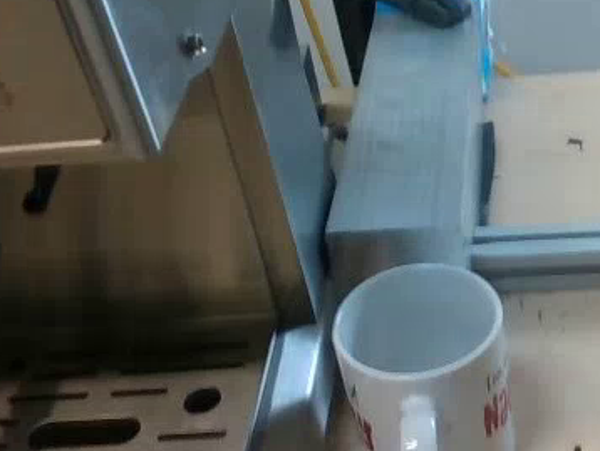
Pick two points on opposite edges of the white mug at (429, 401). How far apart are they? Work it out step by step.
Physical size ≈ 7.4 cm
Endpoints: (358, 420), (507, 382)
Size in pixels = √((507 - 358)² + (420 - 382)²) = 154 px
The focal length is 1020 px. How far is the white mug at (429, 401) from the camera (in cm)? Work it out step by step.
Distance = focal length · physical size / size in pixels = 1020 · 7.4 / 154 = 49.0 cm
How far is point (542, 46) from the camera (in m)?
1.28
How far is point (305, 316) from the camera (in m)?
0.55
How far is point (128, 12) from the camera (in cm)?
33.6
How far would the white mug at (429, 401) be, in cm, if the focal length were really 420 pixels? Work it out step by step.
Distance = focal length · physical size / size in pixels = 420 · 7.4 / 154 = 20.2 cm
